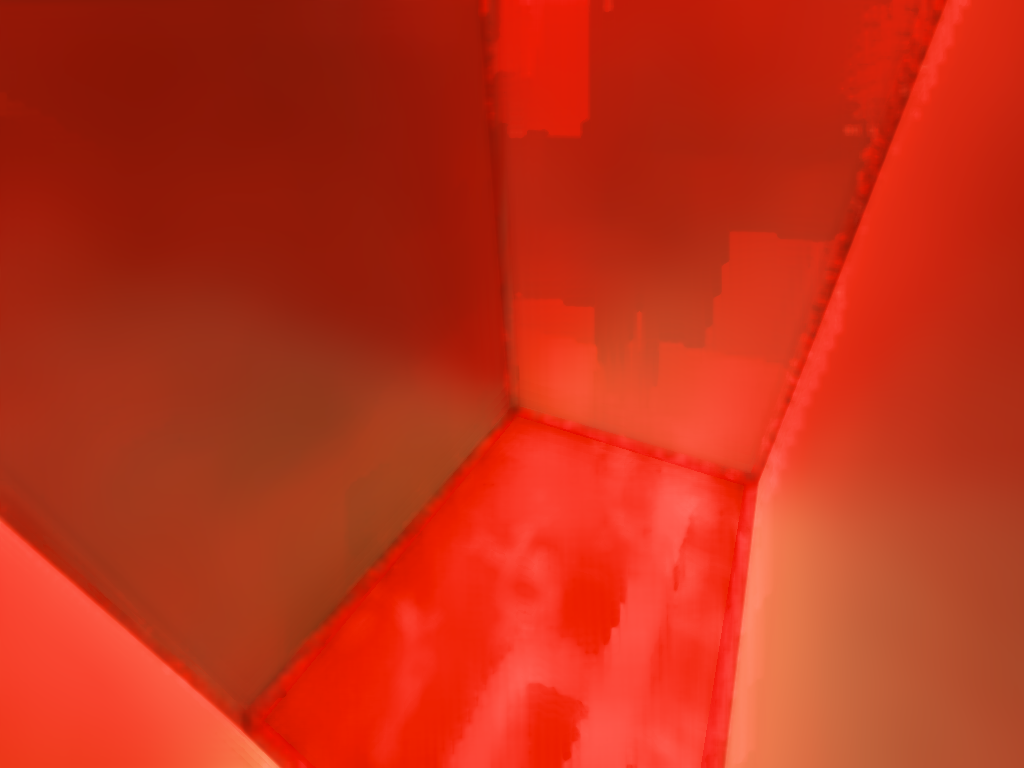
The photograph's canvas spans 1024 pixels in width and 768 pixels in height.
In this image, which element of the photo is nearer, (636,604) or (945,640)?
(945,640)

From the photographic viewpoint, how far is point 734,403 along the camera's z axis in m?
0.29

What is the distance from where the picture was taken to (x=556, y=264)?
30.1 cm

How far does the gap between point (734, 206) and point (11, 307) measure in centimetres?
28.6

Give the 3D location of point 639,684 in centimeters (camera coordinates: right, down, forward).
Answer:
(6.3, 14.9, 21.3)

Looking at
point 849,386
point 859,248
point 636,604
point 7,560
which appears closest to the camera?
point 7,560

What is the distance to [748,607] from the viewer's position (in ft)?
0.73

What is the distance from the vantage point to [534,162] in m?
0.27

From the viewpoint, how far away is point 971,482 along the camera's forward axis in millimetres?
69

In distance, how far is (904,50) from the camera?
0.570 ft

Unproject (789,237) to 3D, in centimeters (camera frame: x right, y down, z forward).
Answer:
(14.6, -7.7, 22.6)

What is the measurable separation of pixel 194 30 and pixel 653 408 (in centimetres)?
30.8

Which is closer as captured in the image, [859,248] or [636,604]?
[859,248]

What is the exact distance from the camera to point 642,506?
301 millimetres

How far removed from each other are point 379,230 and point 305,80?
0.06 m

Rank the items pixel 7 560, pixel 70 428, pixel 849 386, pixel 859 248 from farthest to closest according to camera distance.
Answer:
pixel 859 248 > pixel 849 386 > pixel 70 428 > pixel 7 560

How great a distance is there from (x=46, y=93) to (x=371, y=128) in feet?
0.36

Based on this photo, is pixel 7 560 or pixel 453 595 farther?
pixel 453 595

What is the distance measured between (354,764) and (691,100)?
35.4cm

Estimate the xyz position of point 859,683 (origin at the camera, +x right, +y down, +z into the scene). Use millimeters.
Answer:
(71, 61, 88)

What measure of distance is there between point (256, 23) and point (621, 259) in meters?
0.21

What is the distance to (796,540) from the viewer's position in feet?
0.54

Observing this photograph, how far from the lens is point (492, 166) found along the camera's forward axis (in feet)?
0.92
